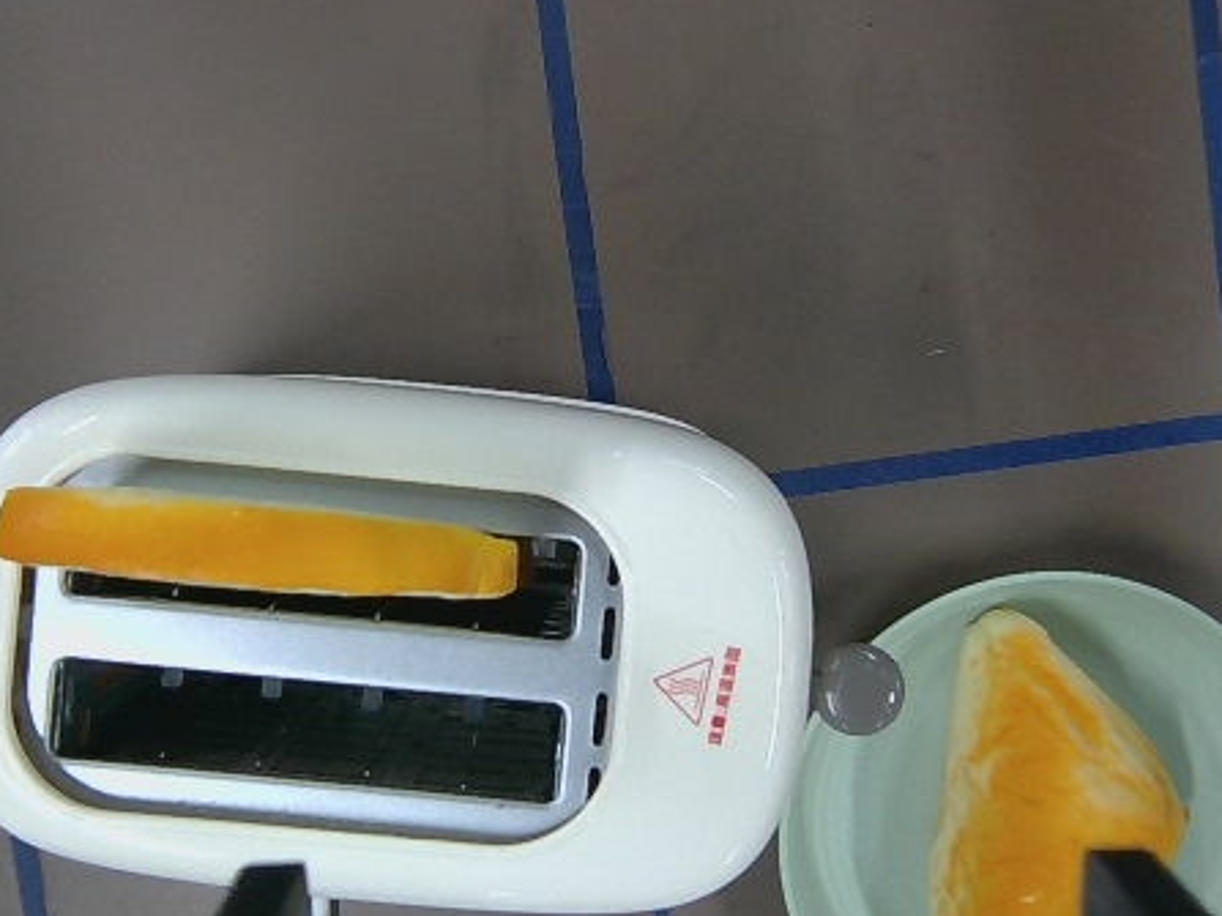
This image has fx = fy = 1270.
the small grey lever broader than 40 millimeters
no
